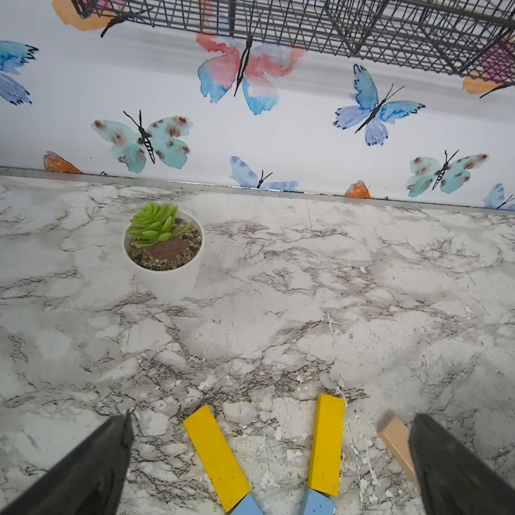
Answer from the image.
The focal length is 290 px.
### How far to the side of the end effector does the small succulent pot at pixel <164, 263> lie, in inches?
4.4in left

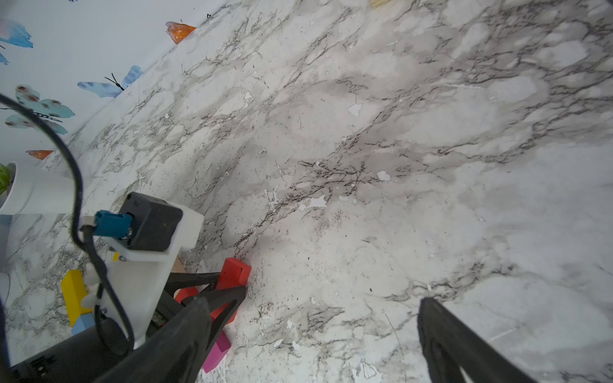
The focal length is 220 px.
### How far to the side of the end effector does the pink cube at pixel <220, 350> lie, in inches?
3.8in left

